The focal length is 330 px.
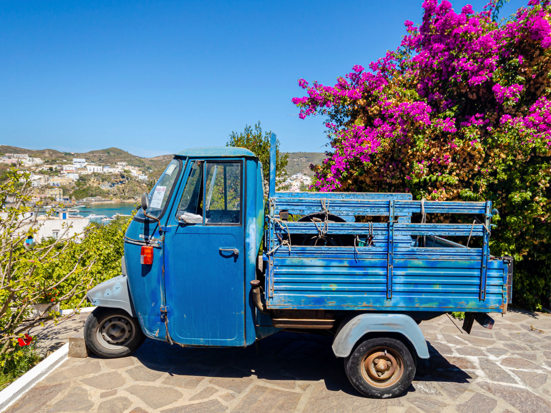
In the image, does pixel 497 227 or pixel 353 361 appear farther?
pixel 497 227

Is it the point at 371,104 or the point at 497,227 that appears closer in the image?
the point at 497,227

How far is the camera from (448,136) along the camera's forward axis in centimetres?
638

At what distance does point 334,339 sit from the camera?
130 inches

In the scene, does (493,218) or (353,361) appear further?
(493,218)

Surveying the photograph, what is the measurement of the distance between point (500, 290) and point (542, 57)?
5185mm

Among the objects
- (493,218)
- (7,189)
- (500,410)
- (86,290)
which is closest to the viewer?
(500,410)

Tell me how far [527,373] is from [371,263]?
102 inches

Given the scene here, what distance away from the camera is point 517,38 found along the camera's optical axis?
19.7ft

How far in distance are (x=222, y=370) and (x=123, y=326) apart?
135cm

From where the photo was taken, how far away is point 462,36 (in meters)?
6.44

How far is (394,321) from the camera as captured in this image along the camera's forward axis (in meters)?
3.19

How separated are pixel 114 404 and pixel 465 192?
6217 millimetres

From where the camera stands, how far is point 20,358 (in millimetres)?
3840

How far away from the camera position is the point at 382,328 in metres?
3.20

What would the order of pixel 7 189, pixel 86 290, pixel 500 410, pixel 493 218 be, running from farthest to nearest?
pixel 493 218
pixel 86 290
pixel 7 189
pixel 500 410

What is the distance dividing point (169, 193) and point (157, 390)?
6.80ft

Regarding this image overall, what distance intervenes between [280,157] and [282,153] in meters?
0.80

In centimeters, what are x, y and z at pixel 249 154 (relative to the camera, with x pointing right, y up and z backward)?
(-28, 56, -351)

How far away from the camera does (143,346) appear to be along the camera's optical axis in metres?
4.46

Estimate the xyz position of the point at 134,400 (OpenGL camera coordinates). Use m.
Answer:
(-1.40, -1.93, -3.23)

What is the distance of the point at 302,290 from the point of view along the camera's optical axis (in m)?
3.18

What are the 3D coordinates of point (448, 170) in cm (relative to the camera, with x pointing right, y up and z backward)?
(328, 69, -615)
